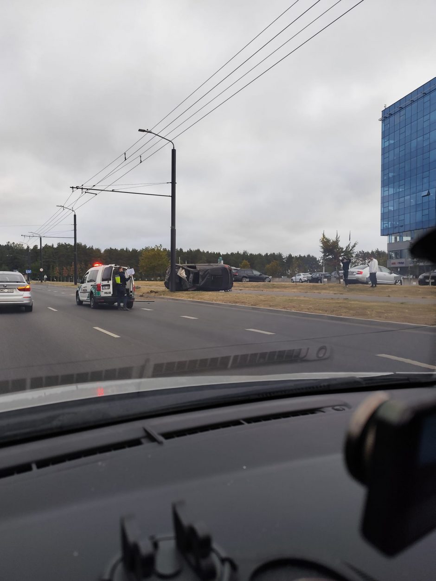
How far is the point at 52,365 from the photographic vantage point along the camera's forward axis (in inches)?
289

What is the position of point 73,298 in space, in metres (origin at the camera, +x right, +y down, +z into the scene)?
(-8.75, 0.48, 27.98)

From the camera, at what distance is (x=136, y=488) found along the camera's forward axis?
7.13 feet

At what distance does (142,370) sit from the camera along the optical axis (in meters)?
6.62

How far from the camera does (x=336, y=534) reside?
1875 millimetres

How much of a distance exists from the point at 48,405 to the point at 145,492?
1.20 m

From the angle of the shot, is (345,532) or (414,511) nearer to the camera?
(414,511)

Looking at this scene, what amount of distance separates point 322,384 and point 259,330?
764 centimetres

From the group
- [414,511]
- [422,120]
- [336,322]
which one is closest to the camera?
[414,511]

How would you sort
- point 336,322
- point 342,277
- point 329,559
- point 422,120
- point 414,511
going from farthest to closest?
1. point 342,277
2. point 336,322
3. point 422,120
4. point 329,559
5. point 414,511

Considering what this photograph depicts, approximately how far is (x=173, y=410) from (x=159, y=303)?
65.8 feet

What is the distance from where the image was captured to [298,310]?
16891 millimetres

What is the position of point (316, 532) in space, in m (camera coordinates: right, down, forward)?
(0.40, 0.98, 1.89)

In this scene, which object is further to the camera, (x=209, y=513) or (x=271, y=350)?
(x=271, y=350)

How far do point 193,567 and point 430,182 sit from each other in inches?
71.6

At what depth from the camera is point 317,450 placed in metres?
2.69

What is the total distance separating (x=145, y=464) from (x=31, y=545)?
0.72 meters

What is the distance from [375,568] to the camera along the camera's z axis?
170cm

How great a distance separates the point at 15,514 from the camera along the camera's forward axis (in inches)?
77.9

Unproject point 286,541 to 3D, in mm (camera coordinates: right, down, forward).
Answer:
(266, 975, 1801)

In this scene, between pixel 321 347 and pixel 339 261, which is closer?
pixel 321 347

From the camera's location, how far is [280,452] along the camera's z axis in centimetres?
263

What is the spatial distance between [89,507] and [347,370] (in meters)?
5.27
